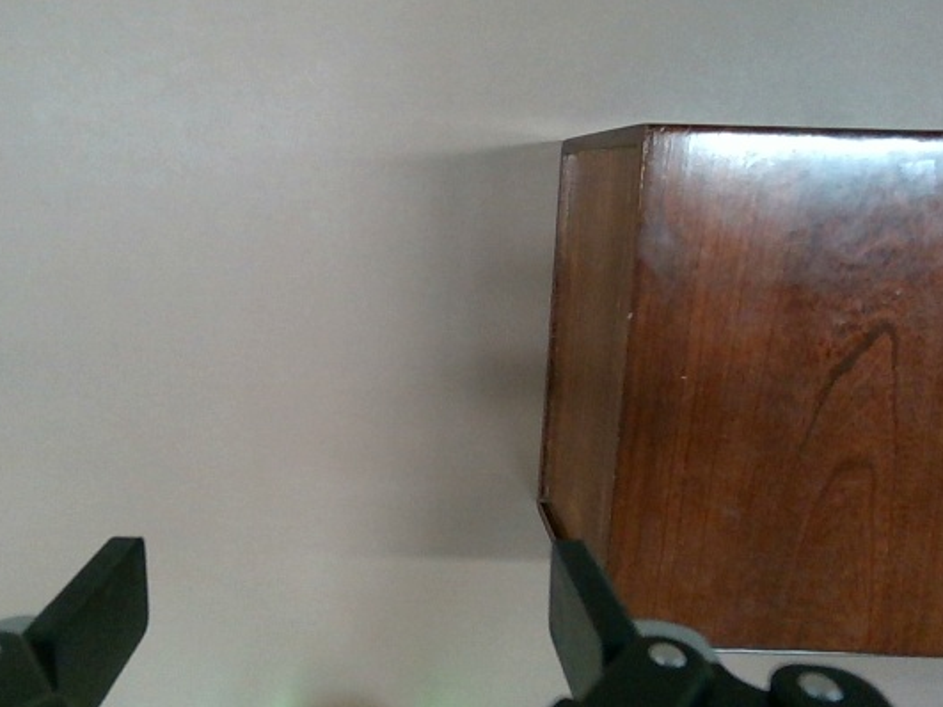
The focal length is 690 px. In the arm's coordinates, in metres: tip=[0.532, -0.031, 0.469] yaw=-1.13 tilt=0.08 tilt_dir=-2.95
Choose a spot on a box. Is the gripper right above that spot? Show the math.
Box: at (776, 398)
Where the gripper would land: (389, 301)
Offset right in the image ≈ 0.245 m
Offset up in the image ≈ -0.035 m
Image right, in the arm's axes = (cos(yaw), sin(yaw)) = (cos(-1.13), sin(-1.13)) = (0.427, -0.904)
Image up, in the arm's axes = (-sin(yaw), cos(yaw)) = (0.904, 0.427)
Move = offset right * image right + offset up * image up = 0.245 * (0.427, -0.904) + (-0.035) * (0.904, 0.427) = (0.073, -0.236) m
Goal = tip + move = (0.532, -0.031) + (0.073, -0.236) = (0.605, -0.267) m
Distance to move = sqrt(0.073^2 + (-0.236)^2) = 0.247 m
Lined up (within 0.02 m)? 0.247 >= 0.02, so no
